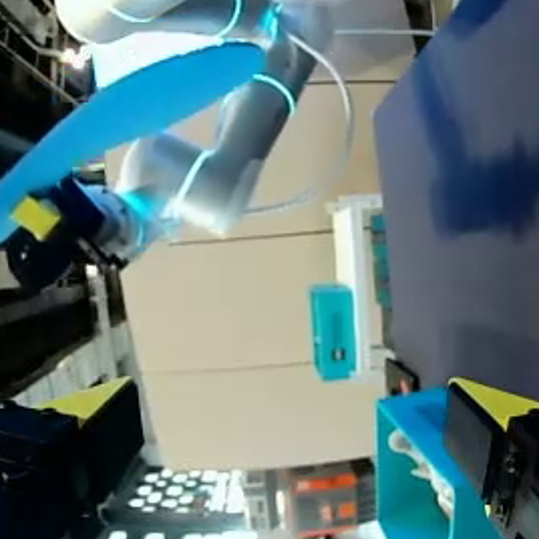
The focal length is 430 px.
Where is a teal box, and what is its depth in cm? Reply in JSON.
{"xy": [330, 300], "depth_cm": 184.8}
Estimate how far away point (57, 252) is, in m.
0.351
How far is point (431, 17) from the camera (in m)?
2.219
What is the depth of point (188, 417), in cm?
244.4
